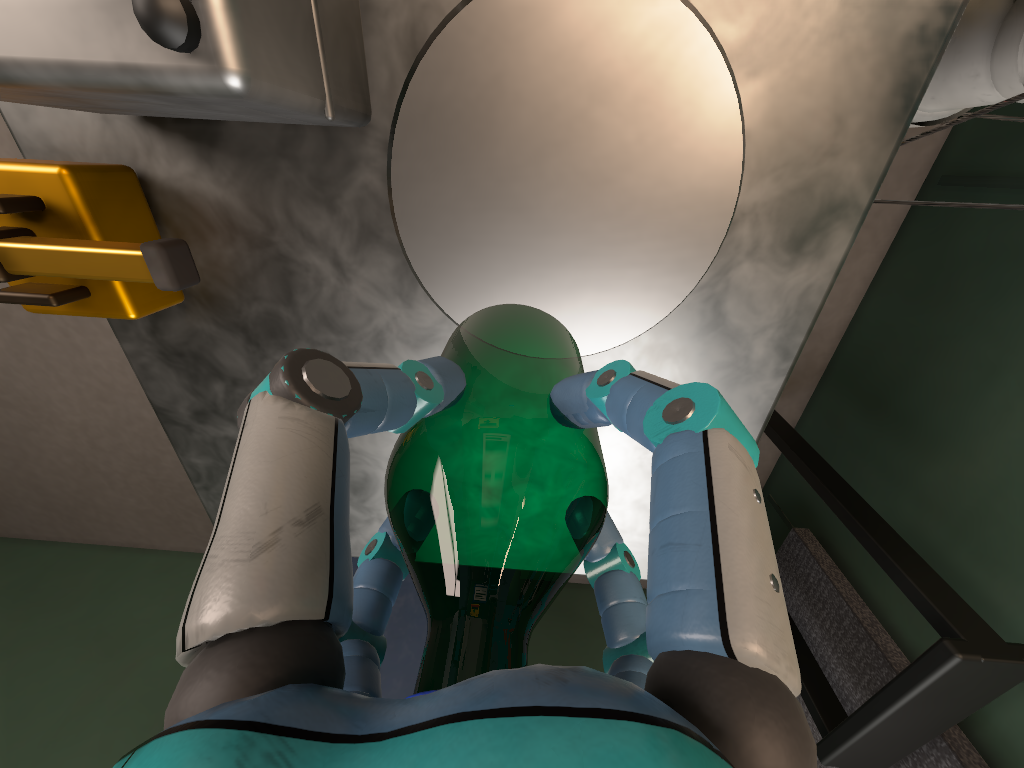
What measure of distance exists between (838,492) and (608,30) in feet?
4.090

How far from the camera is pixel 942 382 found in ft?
3.236

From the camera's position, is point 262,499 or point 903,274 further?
point 903,274

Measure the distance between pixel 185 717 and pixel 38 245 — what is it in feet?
1.541

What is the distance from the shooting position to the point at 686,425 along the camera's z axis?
6.4cm

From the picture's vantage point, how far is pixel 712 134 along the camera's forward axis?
0.292m

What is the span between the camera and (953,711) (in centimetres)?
77.4

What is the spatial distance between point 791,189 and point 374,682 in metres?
0.473

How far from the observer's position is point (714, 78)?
275mm

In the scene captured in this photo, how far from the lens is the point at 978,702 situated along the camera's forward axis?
0.751 meters

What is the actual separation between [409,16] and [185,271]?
0.285m

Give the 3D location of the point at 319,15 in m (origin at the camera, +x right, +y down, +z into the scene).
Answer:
(-0.123, -0.236, 0.241)

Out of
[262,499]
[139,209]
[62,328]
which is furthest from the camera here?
[62,328]

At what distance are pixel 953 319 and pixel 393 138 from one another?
140.3 cm

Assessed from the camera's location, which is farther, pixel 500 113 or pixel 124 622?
pixel 124 622

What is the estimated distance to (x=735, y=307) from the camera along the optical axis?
1.359 ft

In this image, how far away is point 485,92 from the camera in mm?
287

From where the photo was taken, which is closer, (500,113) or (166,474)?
(500,113)

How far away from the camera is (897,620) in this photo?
1.058 m

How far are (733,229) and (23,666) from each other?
9.817ft

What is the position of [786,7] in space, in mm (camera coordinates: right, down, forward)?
(215, -295, 295)

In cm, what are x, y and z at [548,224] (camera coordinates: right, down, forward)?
(3.2, -14.0, 33.1)

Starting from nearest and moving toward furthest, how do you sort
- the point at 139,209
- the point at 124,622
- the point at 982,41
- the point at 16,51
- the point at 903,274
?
the point at 16,51 < the point at 139,209 < the point at 982,41 < the point at 903,274 < the point at 124,622
